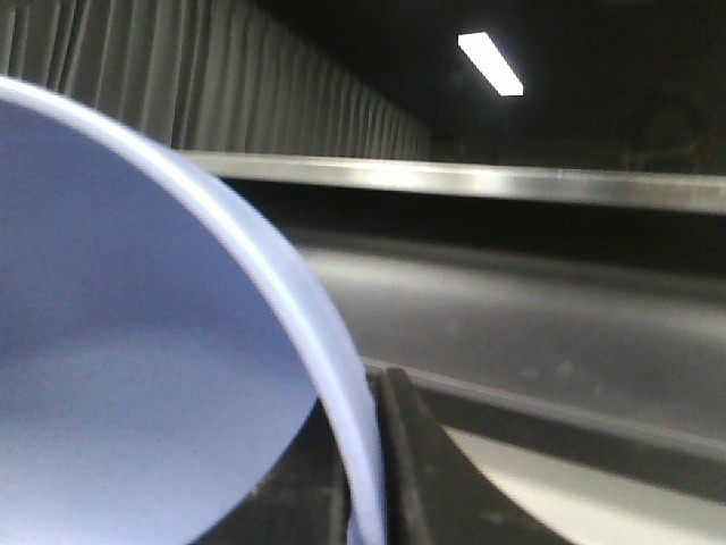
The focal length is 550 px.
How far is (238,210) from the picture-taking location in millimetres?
89

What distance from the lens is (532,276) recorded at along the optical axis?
34.2 centimetres

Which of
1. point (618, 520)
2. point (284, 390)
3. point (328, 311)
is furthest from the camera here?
point (618, 520)

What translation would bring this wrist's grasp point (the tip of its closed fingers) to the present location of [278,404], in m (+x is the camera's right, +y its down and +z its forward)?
(-0.024, 0.005, 0.026)

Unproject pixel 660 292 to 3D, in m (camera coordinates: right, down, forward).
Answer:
(0.165, 0.018, 0.314)

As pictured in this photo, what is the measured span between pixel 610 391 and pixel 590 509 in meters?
0.07

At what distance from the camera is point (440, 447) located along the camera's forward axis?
8.3 centimetres

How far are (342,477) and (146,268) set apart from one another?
0.09m

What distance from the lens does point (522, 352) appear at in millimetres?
334

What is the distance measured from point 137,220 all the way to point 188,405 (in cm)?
5.1

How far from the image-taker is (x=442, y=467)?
0.08m

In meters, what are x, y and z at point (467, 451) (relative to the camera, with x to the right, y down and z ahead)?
(0.062, 0.118, 0.346)

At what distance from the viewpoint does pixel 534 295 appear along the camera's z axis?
0.34 metres

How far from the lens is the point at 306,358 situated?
76mm

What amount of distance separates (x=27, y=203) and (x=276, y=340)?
0.07m

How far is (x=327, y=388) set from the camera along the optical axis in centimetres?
7.7

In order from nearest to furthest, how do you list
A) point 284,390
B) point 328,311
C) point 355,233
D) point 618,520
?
point 328,311 → point 284,390 → point 618,520 → point 355,233

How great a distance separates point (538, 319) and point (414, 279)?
0.08m

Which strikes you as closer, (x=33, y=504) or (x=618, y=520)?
(x=33, y=504)

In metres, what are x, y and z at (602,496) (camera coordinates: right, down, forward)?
(0.132, 0.132, 0.314)

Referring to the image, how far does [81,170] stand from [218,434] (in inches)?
2.92

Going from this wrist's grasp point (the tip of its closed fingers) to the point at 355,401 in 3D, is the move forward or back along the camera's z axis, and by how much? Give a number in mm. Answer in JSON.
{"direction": "back", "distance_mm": 34}

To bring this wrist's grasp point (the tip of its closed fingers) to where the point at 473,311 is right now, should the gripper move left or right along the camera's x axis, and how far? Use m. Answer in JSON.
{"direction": "right", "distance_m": 0.066}

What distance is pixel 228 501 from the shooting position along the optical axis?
0.486 ft

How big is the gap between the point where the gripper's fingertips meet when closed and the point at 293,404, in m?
0.03

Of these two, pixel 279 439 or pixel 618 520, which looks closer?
pixel 279 439
